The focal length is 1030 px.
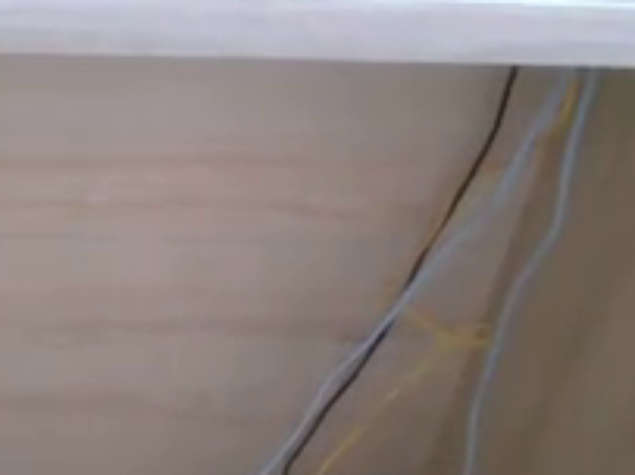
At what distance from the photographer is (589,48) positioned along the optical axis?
259 millimetres

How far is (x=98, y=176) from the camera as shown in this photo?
36.38 inches

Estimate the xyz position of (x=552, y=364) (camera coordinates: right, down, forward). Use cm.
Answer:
(21.1, 11.8, 95.0)

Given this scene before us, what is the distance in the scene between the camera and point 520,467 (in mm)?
1001

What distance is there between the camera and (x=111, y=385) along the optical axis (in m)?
1.105

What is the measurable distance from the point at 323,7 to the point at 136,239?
0.761 m

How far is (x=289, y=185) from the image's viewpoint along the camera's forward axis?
3.159 ft

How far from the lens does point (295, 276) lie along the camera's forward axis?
1.039 m

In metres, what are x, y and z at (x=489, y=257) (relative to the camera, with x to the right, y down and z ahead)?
(0.169, 0.024, 1.048)

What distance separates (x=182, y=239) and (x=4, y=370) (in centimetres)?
25.9

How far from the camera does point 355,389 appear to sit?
45.88 inches

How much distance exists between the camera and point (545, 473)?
37.63 inches

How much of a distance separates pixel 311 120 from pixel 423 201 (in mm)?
150

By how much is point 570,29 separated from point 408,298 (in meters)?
0.828

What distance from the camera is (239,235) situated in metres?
0.993

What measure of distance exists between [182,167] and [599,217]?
0.356 meters

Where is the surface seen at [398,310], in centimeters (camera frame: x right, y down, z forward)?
(8.4, 8.0, 108.7)

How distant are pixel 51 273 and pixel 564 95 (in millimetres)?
493
